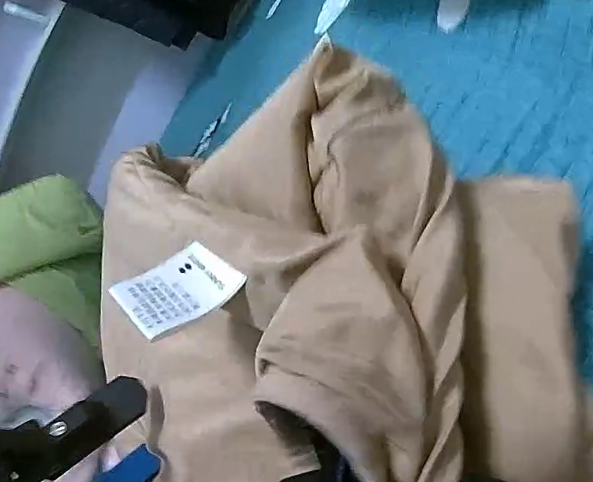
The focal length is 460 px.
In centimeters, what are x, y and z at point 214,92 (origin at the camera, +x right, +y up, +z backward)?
(-15.6, 27.4, -81.6)

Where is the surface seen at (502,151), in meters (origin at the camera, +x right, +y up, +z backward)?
(0.100, 0.048, -0.213)

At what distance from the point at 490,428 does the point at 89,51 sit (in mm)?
1193

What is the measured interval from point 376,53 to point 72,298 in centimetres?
62.6

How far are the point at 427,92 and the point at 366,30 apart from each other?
0.516 feet

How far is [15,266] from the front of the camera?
702 mm

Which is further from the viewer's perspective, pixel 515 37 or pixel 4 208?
pixel 4 208

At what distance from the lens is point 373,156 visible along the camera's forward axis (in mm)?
144

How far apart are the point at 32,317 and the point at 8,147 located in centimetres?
58.3

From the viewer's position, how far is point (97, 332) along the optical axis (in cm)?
73.6

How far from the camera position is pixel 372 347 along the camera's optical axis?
0.345ft

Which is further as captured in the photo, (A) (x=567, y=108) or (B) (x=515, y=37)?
(B) (x=515, y=37)

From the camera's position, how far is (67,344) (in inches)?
26.77

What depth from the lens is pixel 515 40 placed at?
23.3 centimetres

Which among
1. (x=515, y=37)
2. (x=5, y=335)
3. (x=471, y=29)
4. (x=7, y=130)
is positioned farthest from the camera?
(x=7, y=130)

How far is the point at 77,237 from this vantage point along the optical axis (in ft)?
2.539

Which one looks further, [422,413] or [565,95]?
[565,95]

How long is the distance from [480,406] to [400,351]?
0.030 meters

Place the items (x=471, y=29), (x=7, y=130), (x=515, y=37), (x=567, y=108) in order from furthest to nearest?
(x=7, y=130) > (x=471, y=29) > (x=515, y=37) > (x=567, y=108)

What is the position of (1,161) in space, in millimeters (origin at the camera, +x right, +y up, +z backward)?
(-723, 225, -954)

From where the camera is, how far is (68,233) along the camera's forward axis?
770mm

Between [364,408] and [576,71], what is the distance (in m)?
0.196

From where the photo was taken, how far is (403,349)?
0.105m
